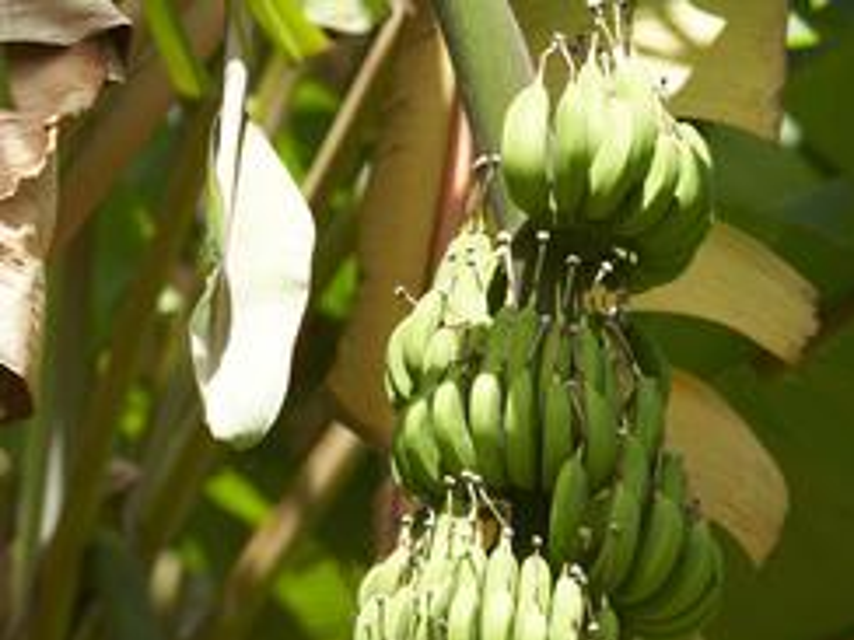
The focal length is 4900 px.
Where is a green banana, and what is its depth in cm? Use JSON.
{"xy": [526, 152], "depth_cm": 369.3}
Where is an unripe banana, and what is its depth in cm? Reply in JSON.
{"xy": [572, 152], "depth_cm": 367.8}
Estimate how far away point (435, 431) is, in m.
3.739
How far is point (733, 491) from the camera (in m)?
4.487
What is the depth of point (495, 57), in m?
3.849
